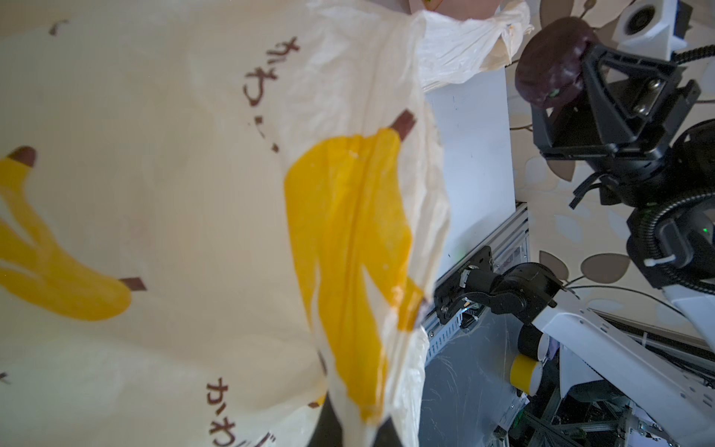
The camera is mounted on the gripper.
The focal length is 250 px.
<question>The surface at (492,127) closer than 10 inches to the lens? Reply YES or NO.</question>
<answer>NO</answer>
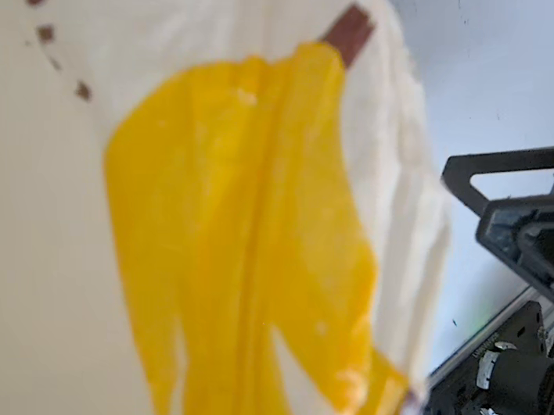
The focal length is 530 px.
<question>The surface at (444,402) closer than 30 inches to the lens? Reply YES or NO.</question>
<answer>YES</answer>
